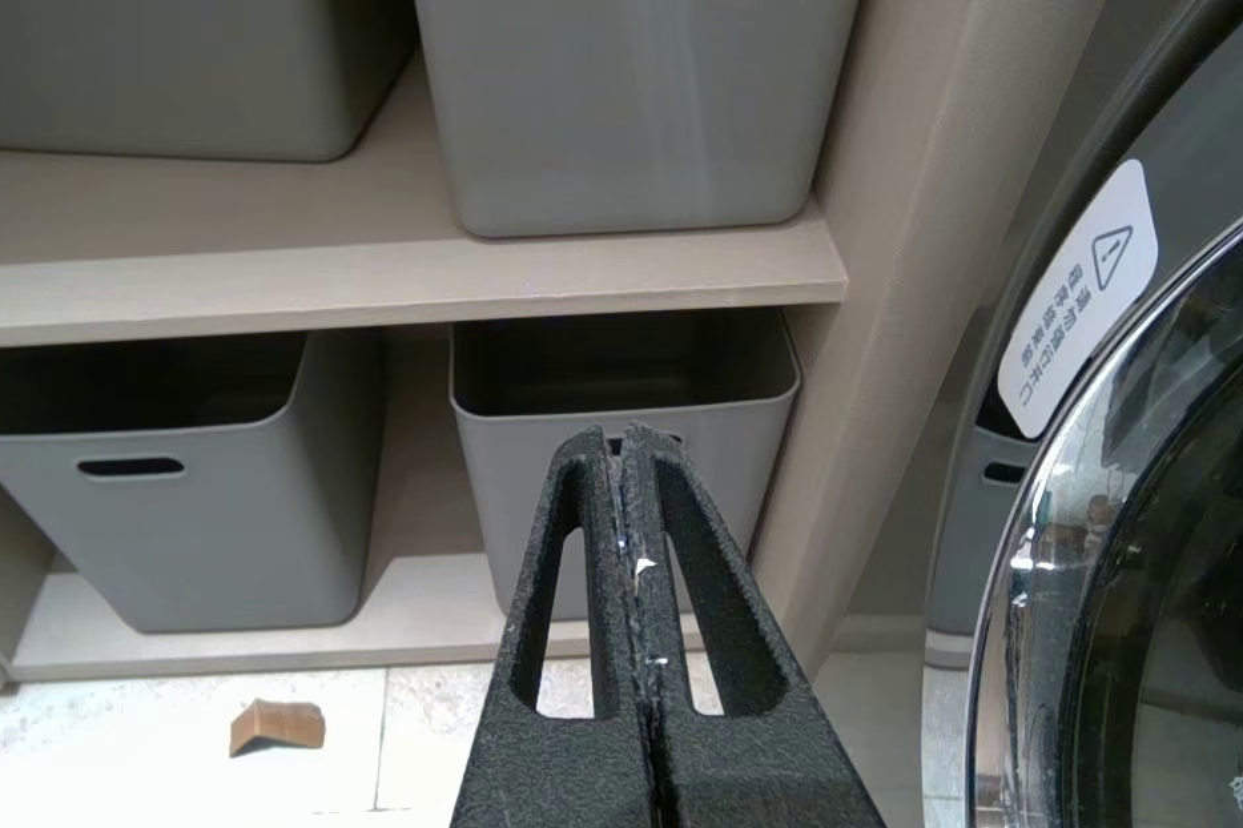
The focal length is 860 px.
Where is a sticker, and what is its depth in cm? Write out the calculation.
Location: (1101, 270)
Opposite edges: (1011, 413), (1147, 196)
Size in pixels = √((1147 − 1011)² + (413 − 196)²) = 256 px
Real size ≈ 8.9 cm
Depth = focal length × real size ÷ size in pixels = 860 × 8.9 ÷ 256 = 29.9 cm
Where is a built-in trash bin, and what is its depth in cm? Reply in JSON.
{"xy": [184, 450], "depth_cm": 63.7}
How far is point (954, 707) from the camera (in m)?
0.38
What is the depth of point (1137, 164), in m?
0.28
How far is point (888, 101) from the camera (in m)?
0.45
